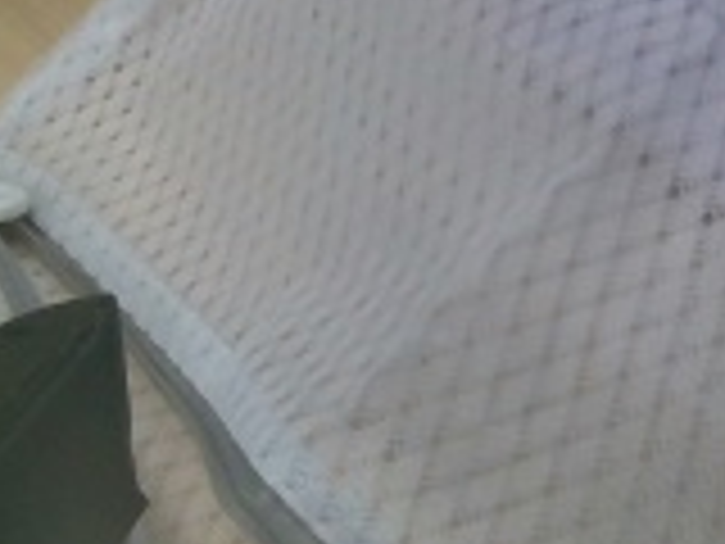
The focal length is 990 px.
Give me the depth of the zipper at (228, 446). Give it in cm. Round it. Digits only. 18
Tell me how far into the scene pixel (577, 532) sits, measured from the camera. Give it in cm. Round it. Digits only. 15
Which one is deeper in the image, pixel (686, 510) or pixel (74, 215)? pixel (74, 215)
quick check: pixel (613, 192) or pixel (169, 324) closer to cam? pixel (613, 192)
